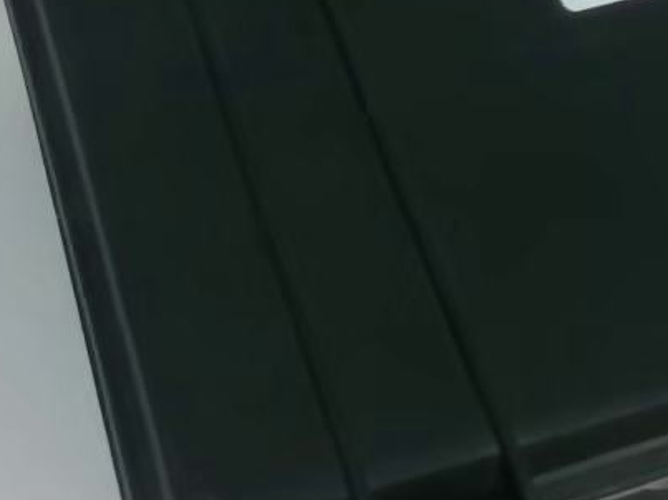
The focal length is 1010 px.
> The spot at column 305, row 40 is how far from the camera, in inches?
9.0 in.
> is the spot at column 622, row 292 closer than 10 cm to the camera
No.
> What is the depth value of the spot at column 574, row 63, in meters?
0.233 m.
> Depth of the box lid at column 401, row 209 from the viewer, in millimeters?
216 mm.
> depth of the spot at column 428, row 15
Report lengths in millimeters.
235 mm.
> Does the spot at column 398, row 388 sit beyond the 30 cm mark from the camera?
No.
